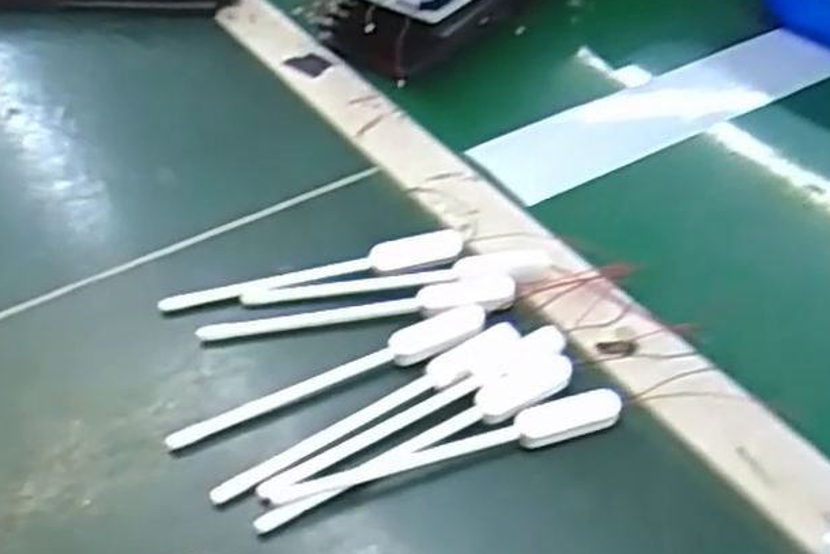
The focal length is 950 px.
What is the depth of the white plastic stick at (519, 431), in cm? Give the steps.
Endpoints: (271, 502), (620, 402)
True size ≈ 14.7 cm
Size in the image = √((620 − 271)² + (502 − 402)²) = 363 px
Depth = focal length × true size / size in the image = 950 × 14.7 / 363 = 38.5 cm
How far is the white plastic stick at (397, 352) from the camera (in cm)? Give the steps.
Endpoints: (171, 453), (486, 309)
True size ≈ 14.8 cm
Size in the image = √((486 − 171)² + (453 − 309)²) = 346 px
Depth = focal length × true size / size in the image = 950 × 14.8 / 346 = 40.6 cm
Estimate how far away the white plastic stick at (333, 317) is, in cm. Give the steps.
Endpoints: (199, 327), (517, 289)
True size ≈ 14.7 cm
Size in the image = √((517 − 199)² + (327 − 289)²) = 320 px
Depth = focal length × true size / size in the image = 950 × 14.7 / 320 = 43.6 cm
